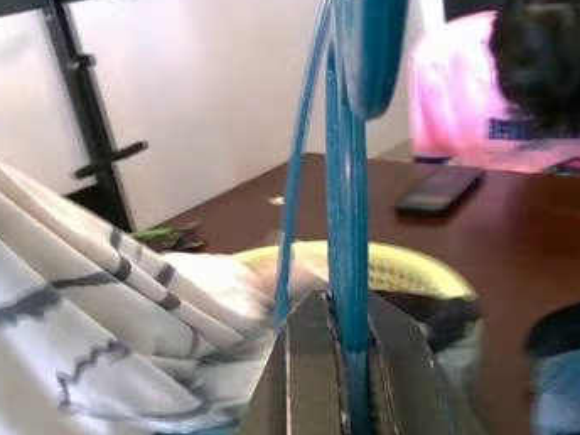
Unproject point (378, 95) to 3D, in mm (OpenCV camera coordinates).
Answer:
(9, -13, 73)

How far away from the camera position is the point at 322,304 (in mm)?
95

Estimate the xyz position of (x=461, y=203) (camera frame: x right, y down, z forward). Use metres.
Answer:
(0.222, -0.021, 0.893)

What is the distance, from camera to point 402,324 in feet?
0.30

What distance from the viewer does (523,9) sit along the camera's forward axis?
1095 mm

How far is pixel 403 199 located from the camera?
2.979 feet

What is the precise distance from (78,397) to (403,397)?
30.9cm

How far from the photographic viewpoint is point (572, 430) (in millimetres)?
370

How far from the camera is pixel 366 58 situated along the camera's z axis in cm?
7.0

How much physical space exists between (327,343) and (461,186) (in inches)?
34.51

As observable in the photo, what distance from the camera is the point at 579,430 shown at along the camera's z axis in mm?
366

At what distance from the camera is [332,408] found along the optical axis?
7.7 cm

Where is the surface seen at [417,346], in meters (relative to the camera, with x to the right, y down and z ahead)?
(0.016, 0.016, 0.087)

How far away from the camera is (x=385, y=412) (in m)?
0.08
